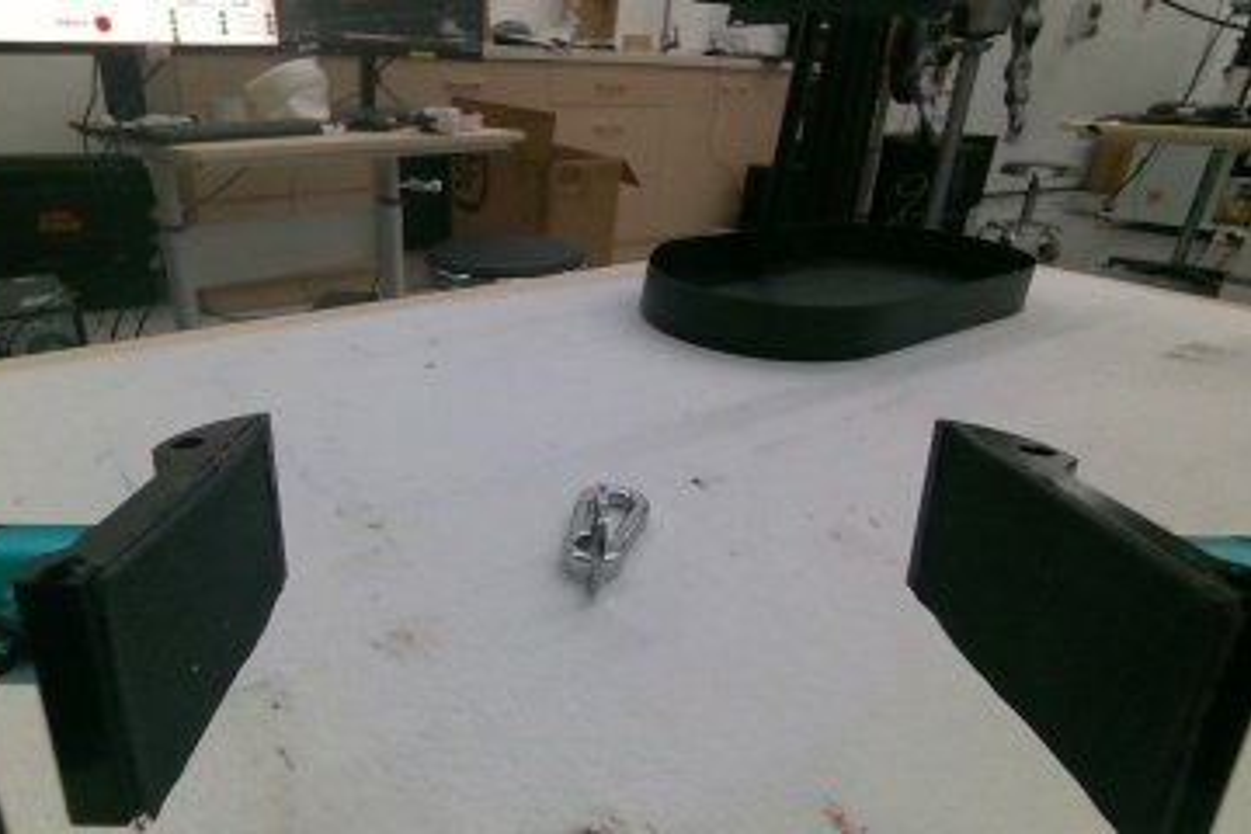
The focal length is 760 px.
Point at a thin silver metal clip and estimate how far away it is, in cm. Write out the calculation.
Pixel: (609, 512)
Endpoints: (570, 520), (628, 552)
Size in pixels = √((628 - 570)² + (552 - 520)²) = 66 px
Actual size ≈ 2.0 cm
Depth = focal length · actual size / size in pixels = 760 · 2.0 / 66 = 23.0 cm
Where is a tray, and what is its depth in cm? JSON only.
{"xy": [773, 307], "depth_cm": 37.6}
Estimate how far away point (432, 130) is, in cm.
160.9
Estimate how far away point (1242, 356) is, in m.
0.414
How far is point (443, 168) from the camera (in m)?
2.402
